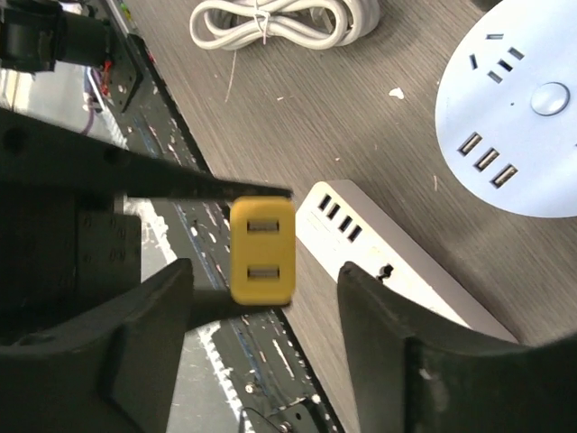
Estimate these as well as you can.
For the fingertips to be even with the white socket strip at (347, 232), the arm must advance 7.8 centimetres.
